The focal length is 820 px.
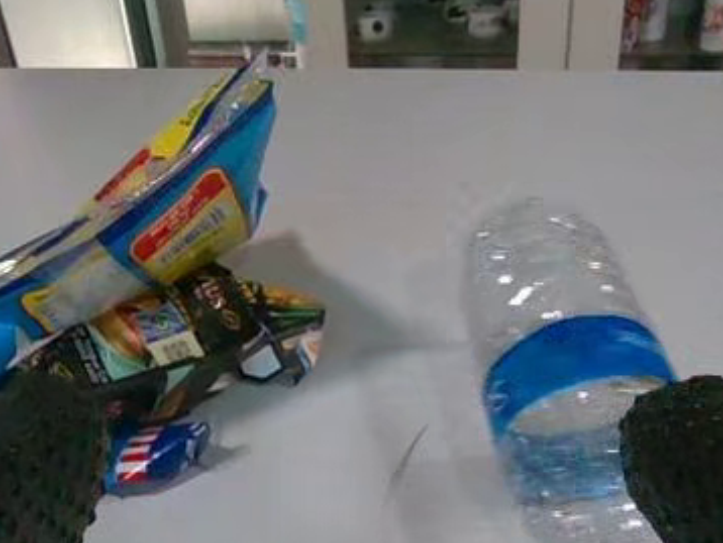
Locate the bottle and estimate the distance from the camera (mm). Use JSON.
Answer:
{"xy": [580, 432], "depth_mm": 198}

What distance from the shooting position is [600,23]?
968 millimetres

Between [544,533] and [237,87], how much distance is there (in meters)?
0.155

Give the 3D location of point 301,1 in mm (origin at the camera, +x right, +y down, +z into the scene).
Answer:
(-80, -345, 1056)

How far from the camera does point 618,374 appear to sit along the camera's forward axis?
199mm

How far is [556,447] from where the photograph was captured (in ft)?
0.660

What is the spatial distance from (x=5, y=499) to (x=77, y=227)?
17.7 cm

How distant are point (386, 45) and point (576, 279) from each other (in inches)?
35.34

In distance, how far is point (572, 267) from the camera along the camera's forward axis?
0.243m

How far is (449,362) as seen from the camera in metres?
0.288

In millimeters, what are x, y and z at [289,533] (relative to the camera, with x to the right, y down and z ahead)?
(-21, 76, 223)

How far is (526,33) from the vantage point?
996 millimetres

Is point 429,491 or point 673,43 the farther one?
point 673,43

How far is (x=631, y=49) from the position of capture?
39.01 inches

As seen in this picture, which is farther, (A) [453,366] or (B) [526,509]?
(A) [453,366]

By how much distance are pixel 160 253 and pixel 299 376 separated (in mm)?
69

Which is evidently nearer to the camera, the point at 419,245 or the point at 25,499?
the point at 25,499

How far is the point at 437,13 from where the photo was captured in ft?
3.449
